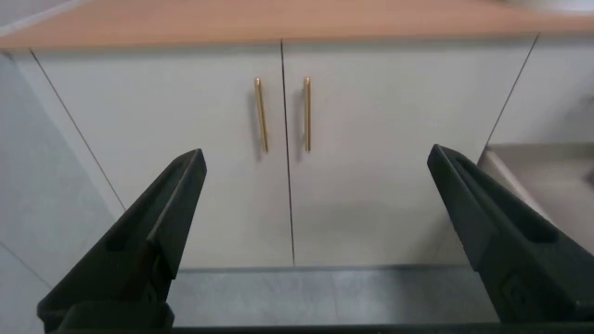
- how far apart the cabinet doors at pixel (390,147) and pixel (352,271)
- roughly 530 mm
- Along the viewing direction, how far away is the cabinet doors at pixel (390,147)?
- roughly 592 mm
- does pixel (330,189) exceed 1000 mm in distance from the camera
Write 1 for yes and 0 for no.
- 0
- How far off is pixel (412,169) from whoever took this picture?
- roughly 633 mm
- How far away from the viewer does pixel (234,305) sit?
- roughly 899 mm
- Distance to pixel (352,271) exceeds distance to pixel (403,173) by how much?
- roughly 332 mm
- How far away does pixel (271,147) sit from the point where this was shot?
- roughly 579 mm
- how far away is pixel (452,106) from the camera in this shot
- roughly 533 mm
